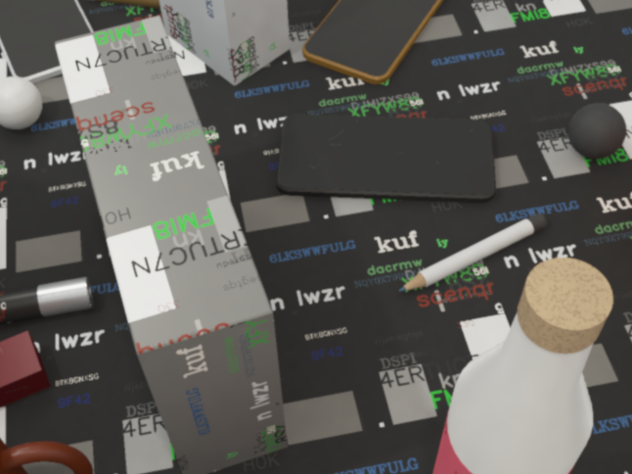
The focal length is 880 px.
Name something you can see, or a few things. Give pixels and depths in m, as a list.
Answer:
- pen [476, 252]: 0.589 m
- ball [597, 130]: 0.619 m
- phone [31, 14]: 0.744 m

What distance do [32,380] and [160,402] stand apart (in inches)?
5.75

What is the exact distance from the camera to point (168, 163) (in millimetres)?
447

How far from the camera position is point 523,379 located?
33.8cm

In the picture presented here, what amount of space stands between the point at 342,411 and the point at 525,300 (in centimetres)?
24.5

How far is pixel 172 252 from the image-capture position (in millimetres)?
414

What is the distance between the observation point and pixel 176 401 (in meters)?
0.429

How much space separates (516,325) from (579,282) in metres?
0.030

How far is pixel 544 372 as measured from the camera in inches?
12.92

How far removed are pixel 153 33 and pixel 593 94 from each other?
35.9cm

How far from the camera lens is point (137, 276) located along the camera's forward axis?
1.334 feet

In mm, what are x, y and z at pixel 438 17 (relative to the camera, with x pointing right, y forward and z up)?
(103, 743, 185)

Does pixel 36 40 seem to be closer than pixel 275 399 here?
No

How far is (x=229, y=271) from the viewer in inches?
16.04

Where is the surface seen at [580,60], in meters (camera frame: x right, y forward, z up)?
(0.212, 0.709, 0.141)

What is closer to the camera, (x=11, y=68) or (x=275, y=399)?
(x=275, y=399)

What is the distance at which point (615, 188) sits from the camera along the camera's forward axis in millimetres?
632
